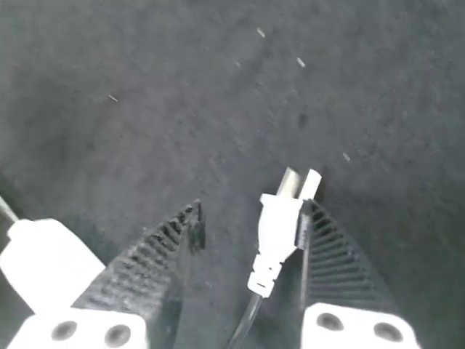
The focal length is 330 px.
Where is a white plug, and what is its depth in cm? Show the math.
Pixel: (278, 221)
Edges: (253, 291), (296, 173)
Size in pixels = √((296 − 253)² + (291 − 173)²) = 126 px
Actual size ≈ 5.4 cm
Distance = focal length × actual size / size in pixels = 330 × 5.4 / 126 = 14.1 cm
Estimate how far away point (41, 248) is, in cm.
15.1
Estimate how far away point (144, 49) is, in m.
0.15
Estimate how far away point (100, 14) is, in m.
0.16
